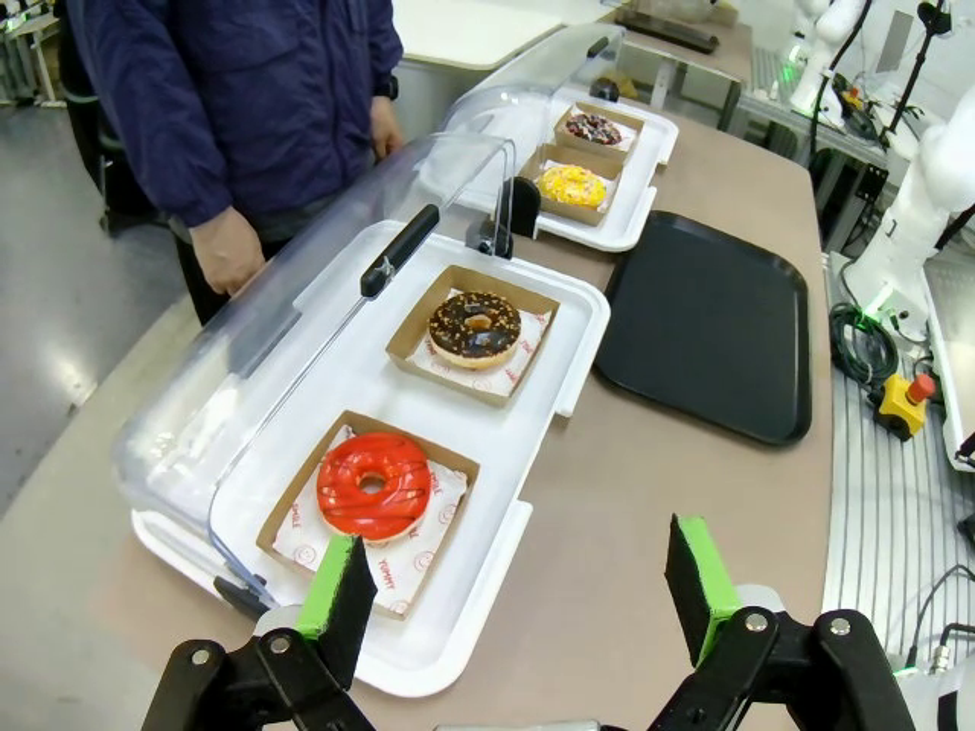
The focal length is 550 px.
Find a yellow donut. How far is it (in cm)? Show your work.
Location: (567, 183)
Edges: (539, 178), (605, 191)
Span in the image = √((605 − 539)² + (191 − 178)²) = 67 px
Actual span ≈ 9.3 cm
Distance = focal length × actual span ÷ span in the image = 550 × 9.3 ÷ 67 = 76.3 cm
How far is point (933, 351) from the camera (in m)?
0.776
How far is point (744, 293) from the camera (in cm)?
66.7
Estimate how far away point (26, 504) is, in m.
1.171
